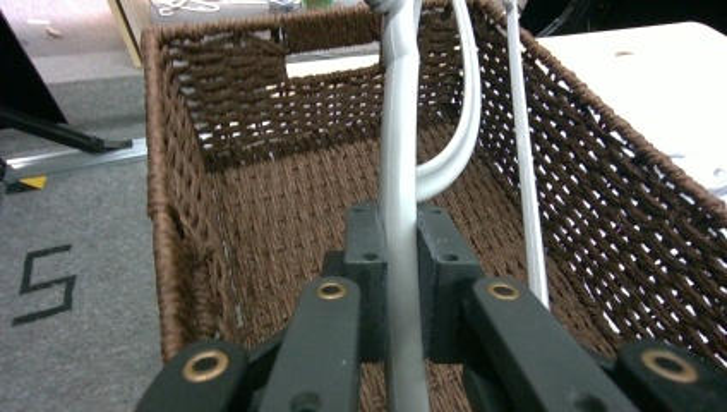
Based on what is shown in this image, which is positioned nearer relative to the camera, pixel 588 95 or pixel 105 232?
pixel 588 95

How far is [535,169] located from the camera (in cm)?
29.4

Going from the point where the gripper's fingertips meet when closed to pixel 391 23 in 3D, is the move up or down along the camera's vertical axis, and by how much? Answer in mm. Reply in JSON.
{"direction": "up", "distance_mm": 69}

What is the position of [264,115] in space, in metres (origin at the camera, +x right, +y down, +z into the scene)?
(-0.084, -0.077, 0.316)

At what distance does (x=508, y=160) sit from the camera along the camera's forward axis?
0.324m

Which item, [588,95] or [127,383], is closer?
[588,95]

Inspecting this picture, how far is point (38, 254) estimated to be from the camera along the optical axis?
96.7cm

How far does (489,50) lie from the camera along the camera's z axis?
0.310m

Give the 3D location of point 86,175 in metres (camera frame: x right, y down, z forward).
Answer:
(-0.857, -0.094, 1.142)

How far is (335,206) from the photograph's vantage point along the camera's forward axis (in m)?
0.309

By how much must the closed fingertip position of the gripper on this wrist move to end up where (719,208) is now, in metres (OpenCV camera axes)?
(0.166, -0.006, 0.069)

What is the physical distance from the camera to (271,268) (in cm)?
27.0

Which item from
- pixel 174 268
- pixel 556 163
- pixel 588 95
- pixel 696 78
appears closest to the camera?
pixel 174 268

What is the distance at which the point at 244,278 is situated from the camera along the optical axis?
0.263m

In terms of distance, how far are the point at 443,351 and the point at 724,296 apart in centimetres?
19.8

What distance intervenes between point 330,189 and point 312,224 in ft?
0.125

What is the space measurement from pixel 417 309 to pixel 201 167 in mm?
241

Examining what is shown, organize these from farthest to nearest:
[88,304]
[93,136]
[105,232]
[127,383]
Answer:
[93,136], [105,232], [88,304], [127,383]

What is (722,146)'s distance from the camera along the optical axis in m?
0.419

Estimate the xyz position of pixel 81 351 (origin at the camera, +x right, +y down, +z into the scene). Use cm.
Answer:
(-63.8, 32.7, 83.4)

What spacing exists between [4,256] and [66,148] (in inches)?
15.42

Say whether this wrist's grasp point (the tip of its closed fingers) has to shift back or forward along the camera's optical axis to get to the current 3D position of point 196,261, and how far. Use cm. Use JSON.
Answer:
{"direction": "forward", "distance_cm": 8.1}

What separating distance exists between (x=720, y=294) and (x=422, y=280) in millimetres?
200

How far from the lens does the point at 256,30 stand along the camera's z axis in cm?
26.2

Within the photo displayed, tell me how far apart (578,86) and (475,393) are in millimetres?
239

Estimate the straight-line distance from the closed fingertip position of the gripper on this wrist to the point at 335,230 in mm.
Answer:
185
